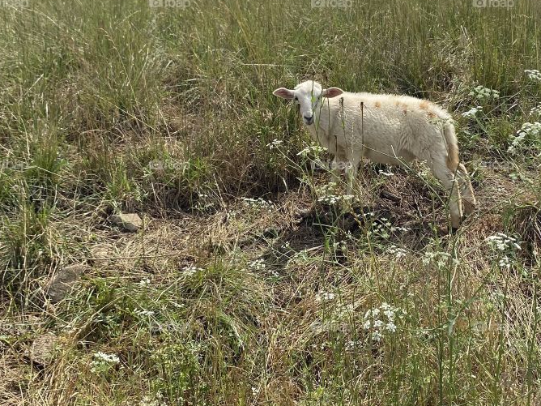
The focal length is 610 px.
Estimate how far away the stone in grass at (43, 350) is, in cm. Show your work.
Opposite edges: (51, 333), (35, 364)
Actual span ~ 16.4 cm
Span in pixels = sqrt((51 - 35)**2 + (364 - 333)**2) = 35 px
Depth = focal length * actual span / span in pixels = 610 * 16.4 / 35 = 285.8 cm
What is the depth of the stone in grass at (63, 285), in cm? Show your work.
Opposite edges: (80, 263), (51, 300)
Actual span ~ 24.4 cm
Span in pixels = sqrt((80 - 51)**2 + (300 - 263)**2) = 47 px
Depth = focal length * actual span / span in pixels = 610 * 24.4 / 47 = 316.7 cm
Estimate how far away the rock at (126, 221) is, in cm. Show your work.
Opposite edges: (109, 220), (143, 223)
Actual span ~ 20.6 cm
Span in pixels = sqrt((143 - 109)**2 + (223 - 220)**2) = 34 px
Depth = focal length * actual span / span in pixels = 610 * 20.6 / 34 = 369.6 cm
